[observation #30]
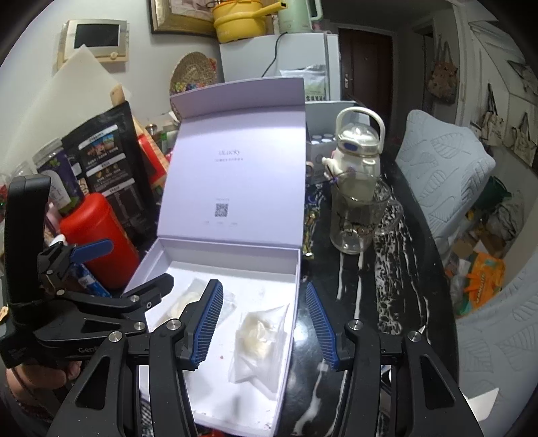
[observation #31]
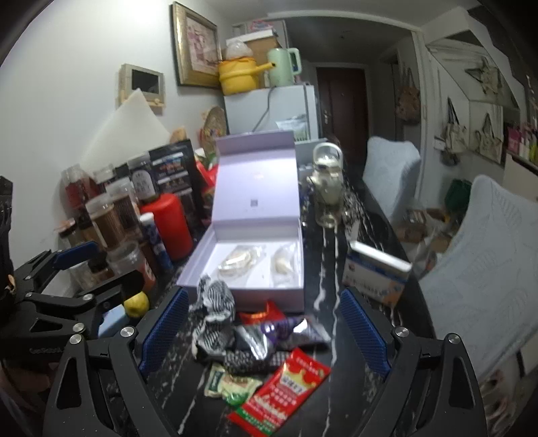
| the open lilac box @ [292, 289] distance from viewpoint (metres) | 0.31 |
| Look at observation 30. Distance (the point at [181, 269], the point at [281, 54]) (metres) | 0.85 |
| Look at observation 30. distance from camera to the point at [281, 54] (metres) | 0.61 |
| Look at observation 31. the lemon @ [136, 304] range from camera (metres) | 0.31 |
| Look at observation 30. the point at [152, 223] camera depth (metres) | 0.37 |
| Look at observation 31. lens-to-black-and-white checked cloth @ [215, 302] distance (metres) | 0.27 |
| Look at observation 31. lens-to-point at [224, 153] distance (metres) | 0.59 |
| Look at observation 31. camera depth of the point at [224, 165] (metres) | 0.57 |
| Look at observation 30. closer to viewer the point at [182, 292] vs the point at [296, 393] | point at [296, 393] |
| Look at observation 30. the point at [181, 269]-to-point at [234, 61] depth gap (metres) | 0.36 |
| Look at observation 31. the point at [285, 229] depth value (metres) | 0.50 |
